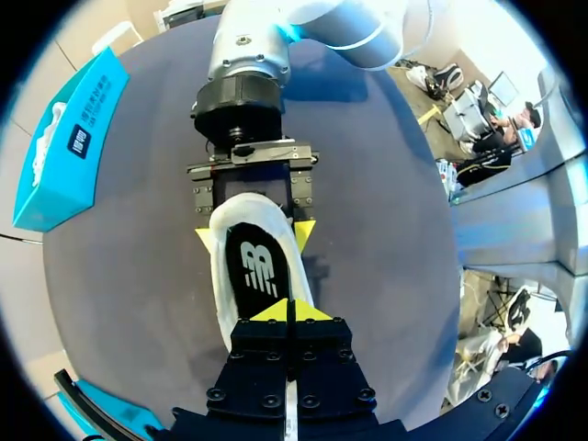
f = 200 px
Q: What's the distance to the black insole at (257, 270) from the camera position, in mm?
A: ~184 mm
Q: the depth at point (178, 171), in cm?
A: ~23.4 cm
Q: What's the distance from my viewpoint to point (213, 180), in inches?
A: ~7.3 in
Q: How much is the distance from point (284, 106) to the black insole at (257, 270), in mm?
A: ~247 mm
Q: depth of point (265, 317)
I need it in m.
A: ~0.091 m
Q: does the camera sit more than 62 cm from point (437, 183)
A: no
